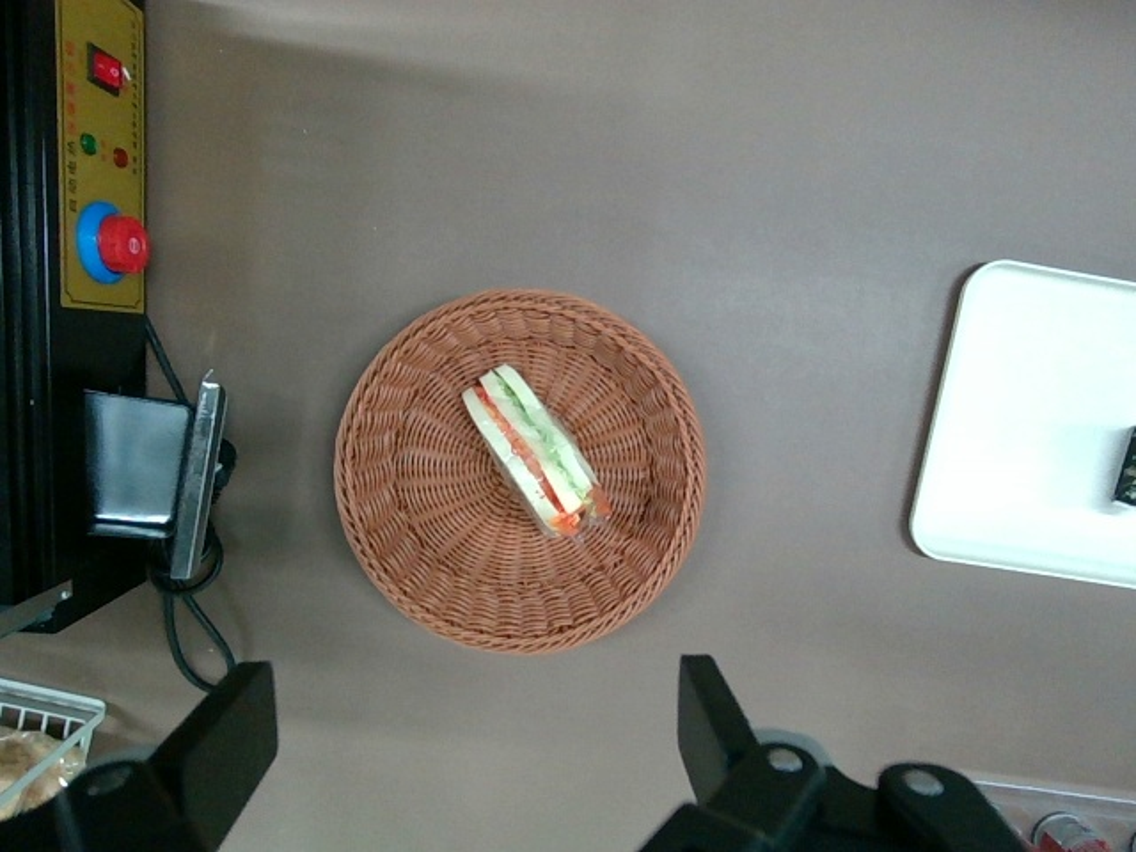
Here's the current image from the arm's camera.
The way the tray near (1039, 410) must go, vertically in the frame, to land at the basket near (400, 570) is down.
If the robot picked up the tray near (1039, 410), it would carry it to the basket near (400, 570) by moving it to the left in the frame.
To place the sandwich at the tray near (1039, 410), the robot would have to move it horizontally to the right in the image.
